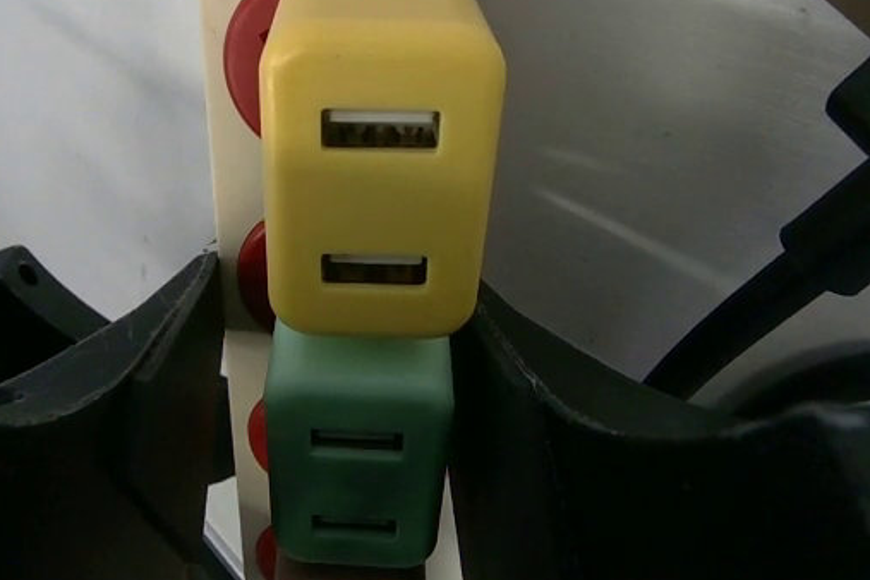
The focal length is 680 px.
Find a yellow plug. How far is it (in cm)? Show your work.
Position in the image: (381, 60)
Endpoints: (262, 149), (496, 146)
Apparent size = sqrt((496 - 262)^2 + (149 - 146)^2) = 234 px
True size: about 2.8 cm
Depth = focal length * true size / apparent size = 680 * 2.8 / 234 = 8.1 cm
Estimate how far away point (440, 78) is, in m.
0.075
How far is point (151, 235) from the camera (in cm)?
29.1
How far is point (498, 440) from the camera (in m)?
0.088
